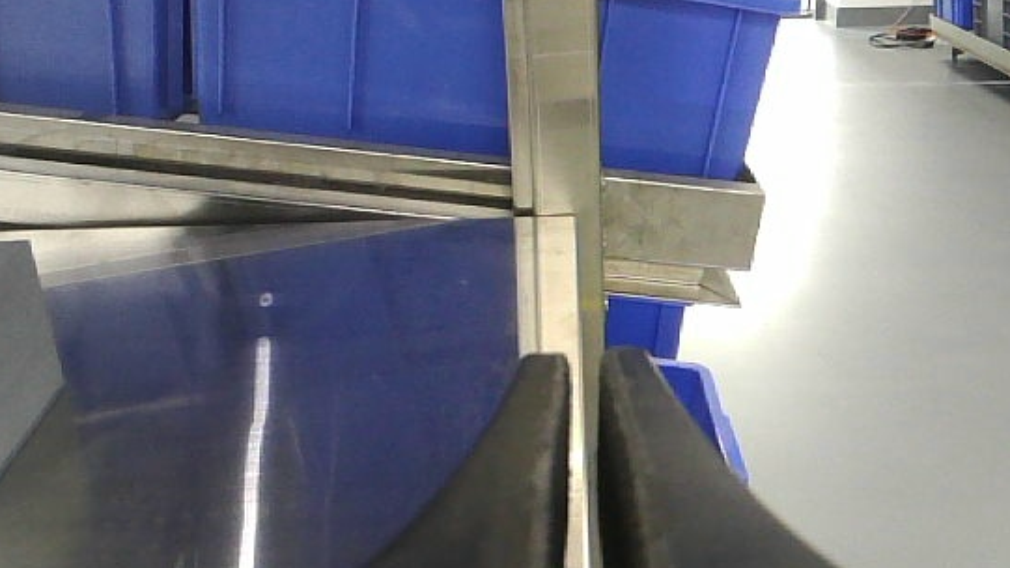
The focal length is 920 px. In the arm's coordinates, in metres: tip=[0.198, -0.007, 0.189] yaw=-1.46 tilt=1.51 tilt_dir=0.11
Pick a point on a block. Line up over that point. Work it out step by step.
Block: pixel (12, 350)
Spot straight below the gripper: below the image
Error right in the image: about -0.252 m
Error up in the image: about 0.252 m
Image right, in the arm's axes = (cos(yaw), sin(yaw)) = (cos(-1.46), sin(-1.46)) = (0.111, -0.994)
Image up, in the arm's axes = (-sin(yaw), cos(yaw)) = (0.994, 0.111)
Move = error right * image right + error up * image up = -0.252 * (0.111, -0.994) + 0.252 * (0.994, 0.111) = (0.223, 0.278) m
New position = tip + move = (0.198, -0.007) + (0.223, 0.278) = (0.421, 0.271) m
Distance to move = sqrt(0.223^2 + 0.278^2) = 0.356 m
Already lined up (within 0.02 m)? 0.356 >= 0.02, so no
